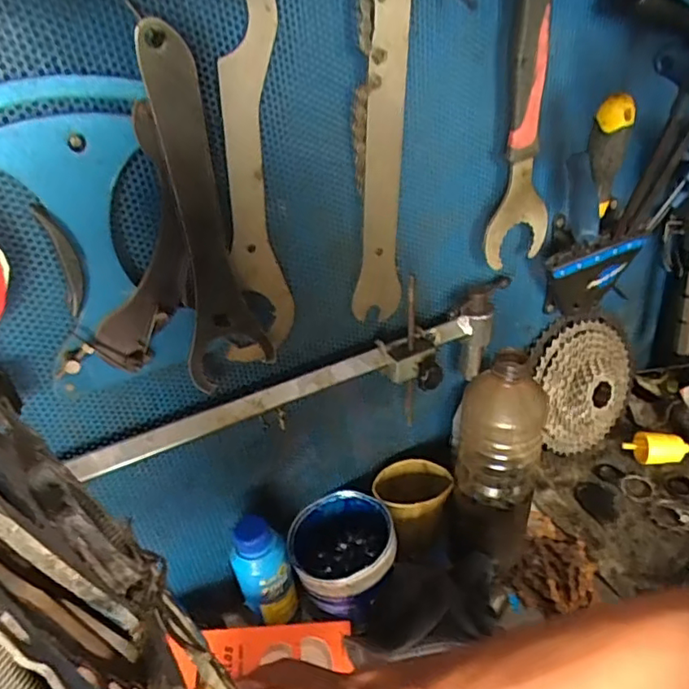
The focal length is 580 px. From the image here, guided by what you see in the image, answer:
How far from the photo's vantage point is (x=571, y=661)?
359mm

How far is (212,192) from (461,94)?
0.225 meters

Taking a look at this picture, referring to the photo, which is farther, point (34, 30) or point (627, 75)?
point (627, 75)

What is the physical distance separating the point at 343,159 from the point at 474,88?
0.124 m

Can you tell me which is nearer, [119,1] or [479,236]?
[119,1]

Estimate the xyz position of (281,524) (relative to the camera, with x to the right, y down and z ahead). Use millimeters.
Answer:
(-63, 182, 592)

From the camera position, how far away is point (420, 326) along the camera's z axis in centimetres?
54.1

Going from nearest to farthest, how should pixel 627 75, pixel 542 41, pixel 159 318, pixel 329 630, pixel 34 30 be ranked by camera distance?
pixel 34 30
pixel 159 318
pixel 542 41
pixel 329 630
pixel 627 75

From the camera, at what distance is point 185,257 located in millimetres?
397

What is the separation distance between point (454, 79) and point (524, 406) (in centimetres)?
26.7

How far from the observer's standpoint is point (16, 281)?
1.226 feet

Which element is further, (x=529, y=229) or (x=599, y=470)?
(x=599, y=470)

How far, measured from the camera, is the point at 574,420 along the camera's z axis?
679mm

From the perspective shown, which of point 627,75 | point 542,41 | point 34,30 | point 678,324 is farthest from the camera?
point 678,324

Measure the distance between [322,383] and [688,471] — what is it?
1.639 ft

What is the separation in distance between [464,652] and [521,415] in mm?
183

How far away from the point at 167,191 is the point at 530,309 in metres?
0.423

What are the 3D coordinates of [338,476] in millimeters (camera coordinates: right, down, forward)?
(-6, 137, 608)

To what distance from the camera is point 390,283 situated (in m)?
0.516

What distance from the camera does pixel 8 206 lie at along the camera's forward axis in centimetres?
35.0

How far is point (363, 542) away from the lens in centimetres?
60.9

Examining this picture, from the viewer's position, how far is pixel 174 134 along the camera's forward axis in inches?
13.82

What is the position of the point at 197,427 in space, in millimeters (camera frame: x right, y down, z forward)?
(-114, 65, 459)
